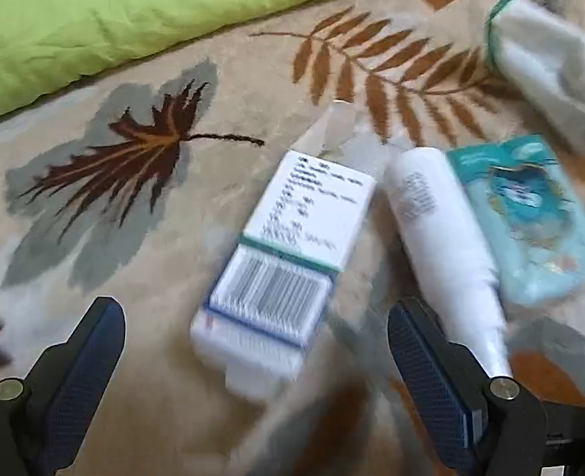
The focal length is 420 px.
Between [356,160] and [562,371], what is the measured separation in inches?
5.27

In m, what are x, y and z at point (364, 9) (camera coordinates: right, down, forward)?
(0.056, -0.166, 0.273)

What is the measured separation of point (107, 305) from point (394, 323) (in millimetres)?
80

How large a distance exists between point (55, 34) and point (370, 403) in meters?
0.28

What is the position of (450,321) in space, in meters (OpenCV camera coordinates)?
(0.056, 0.030, 0.139)

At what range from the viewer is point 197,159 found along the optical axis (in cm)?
20.5

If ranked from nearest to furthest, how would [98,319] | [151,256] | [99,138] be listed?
[98,319]
[151,256]
[99,138]

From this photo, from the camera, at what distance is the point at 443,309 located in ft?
0.46

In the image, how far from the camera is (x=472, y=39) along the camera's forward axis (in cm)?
24.5

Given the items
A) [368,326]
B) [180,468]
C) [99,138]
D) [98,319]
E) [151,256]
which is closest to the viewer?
[98,319]

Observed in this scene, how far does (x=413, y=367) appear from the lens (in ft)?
0.33

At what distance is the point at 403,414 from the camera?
5.29 inches

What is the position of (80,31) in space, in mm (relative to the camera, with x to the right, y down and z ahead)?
(-139, -134, 226)

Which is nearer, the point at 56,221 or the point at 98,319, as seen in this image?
the point at 98,319

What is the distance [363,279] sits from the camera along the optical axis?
0.16 m

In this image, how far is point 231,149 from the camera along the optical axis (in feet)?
0.68

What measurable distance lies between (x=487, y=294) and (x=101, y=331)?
124 mm

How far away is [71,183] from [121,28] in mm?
113

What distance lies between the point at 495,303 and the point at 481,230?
0.096 ft

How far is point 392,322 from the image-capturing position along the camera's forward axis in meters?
0.12

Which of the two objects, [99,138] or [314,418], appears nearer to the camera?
[314,418]

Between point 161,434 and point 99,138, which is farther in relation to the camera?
point 99,138

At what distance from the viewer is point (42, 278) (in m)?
0.17
